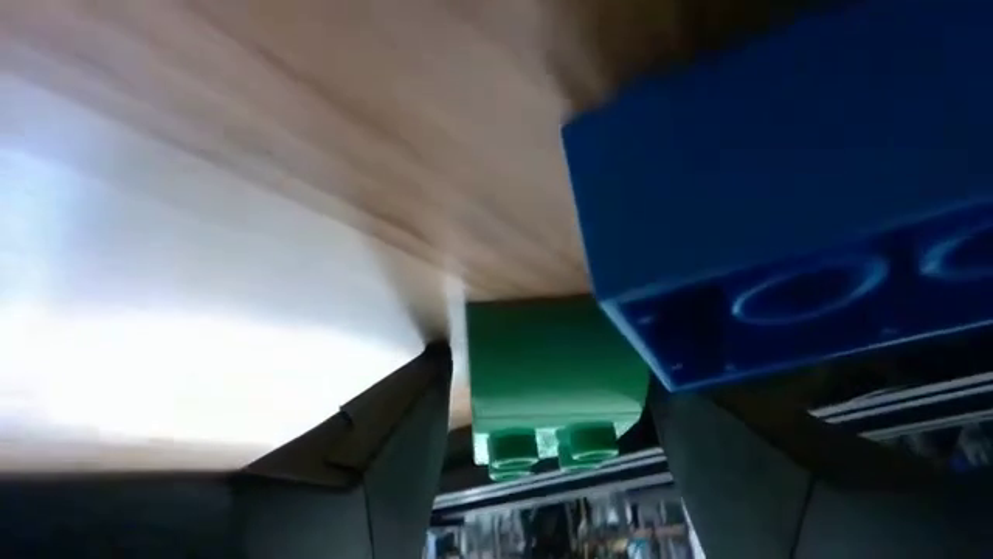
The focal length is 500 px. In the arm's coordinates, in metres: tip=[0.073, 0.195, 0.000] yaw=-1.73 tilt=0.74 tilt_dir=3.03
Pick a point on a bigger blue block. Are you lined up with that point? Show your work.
Bigger blue block: at (792, 233)
Where the gripper would land, going straight down: (547, 371)
Gap right in the picture ≈ 0.014 m
Gap up in the picture ≈ 0.070 m
Picture right, in the arm's axes = (cos(yaw), sin(yaw)) = (cos(-1.73), sin(-1.73)) = (-0.159, -0.987)
Picture up, in the arm's axes = (-sin(yaw), cos(yaw)) = (0.987, -0.159)
Move = gap right * picture right + gap up * picture up = 0.014 * (-0.159, -0.987) + 0.070 * (0.987, -0.159) = (0.067, -0.025) m
Goal = tip + move = (0.073, 0.195) + (0.067, -0.025) = (0.140, 0.170) m
Length of the move = sqrt(0.067^2 + (-0.025)^2) = 0.072 m
Lined up (within 0.02 m)? 0.072 >= 0.02, so no
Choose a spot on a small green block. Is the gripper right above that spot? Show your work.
Small green block: at (551, 381)
Where the gripper would land, going straight down: (547, 371)
Gap right in the picture ≈ -0.002 m
Gap up in the picture ≈ 0.021 m
Picture right, in the arm's axes = (cos(yaw), sin(yaw)) = (cos(-1.73), sin(-1.73)) = (-0.159, -0.987)
Picture up, in the arm's axes = (-sin(yaw), cos(yaw)) = (0.987, -0.159)
Move = gap right * picture right + gap up * picture up = -0.002 * (-0.159, -0.987) + 0.021 * (0.987, -0.159) = (0.021, -0.001) m
Goal = tip + move = (0.073, 0.195) + (0.021, -0.001) = (0.094, 0.194) m
Length of the move = sqrt(0.021^2 + (-0.001)^2) = 0.021 m
Lined up (within 0.02 m)? 0.021 >= 0.02, so no
